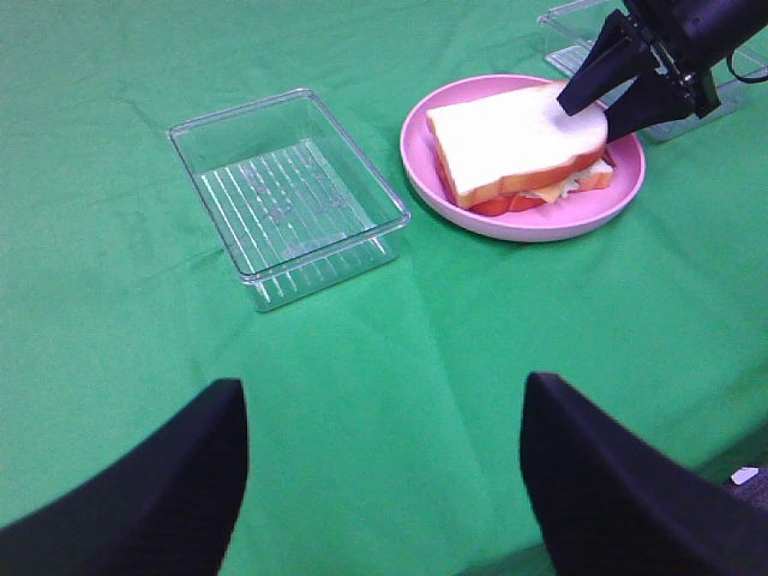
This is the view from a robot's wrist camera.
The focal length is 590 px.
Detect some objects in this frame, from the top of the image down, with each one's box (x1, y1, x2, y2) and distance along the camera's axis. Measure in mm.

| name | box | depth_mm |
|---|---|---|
| clear plastic container | [538, 0, 768, 140] | 625 |
| pink plate | [401, 74, 646, 242] | 501 |
| clear plastic container | [168, 89, 410, 311] | 508 |

